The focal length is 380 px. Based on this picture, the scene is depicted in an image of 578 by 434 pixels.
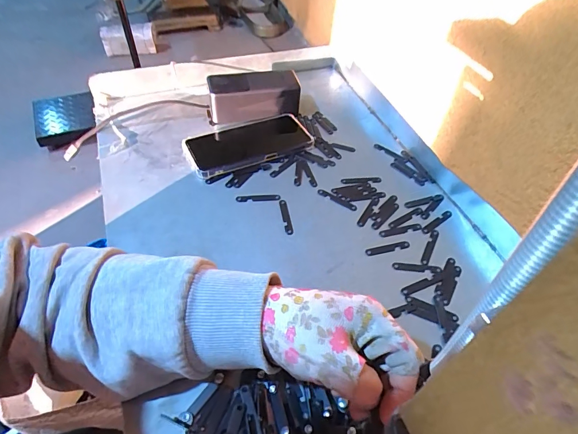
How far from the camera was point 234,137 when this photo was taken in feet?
1.81

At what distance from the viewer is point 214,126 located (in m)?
0.54

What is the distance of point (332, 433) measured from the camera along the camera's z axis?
0.29 meters

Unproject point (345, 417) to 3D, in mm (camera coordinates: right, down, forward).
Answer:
(44, 156, 297)

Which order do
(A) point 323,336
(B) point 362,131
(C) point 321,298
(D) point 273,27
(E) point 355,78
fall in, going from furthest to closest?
(D) point 273,27 → (E) point 355,78 → (B) point 362,131 → (C) point 321,298 → (A) point 323,336

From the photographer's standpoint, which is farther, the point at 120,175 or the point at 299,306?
the point at 120,175

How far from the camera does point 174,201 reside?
0.45 meters

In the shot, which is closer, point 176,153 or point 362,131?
point 176,153

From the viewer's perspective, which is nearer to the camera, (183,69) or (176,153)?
(176,153)

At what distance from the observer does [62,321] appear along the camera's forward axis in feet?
0.89

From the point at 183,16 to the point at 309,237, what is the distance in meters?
2.16

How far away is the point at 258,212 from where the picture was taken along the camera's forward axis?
0.44m

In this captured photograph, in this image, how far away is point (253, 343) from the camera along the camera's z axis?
0.833ft

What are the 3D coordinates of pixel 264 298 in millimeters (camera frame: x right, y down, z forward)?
(-17, 55, 258)

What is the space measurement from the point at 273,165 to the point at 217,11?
2466 mm

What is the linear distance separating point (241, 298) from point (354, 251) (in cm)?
18.2

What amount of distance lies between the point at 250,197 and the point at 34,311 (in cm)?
24.4

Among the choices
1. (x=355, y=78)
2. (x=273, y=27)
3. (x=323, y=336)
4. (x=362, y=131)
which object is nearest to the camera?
(x=323, y=336)

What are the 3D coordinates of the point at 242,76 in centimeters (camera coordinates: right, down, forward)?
(-6.6, -20.1, 54.5)

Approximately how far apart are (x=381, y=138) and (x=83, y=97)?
1.65 metres

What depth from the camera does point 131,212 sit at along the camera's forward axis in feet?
1.42

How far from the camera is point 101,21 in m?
2.27

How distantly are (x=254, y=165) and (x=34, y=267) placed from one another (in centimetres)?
27.1
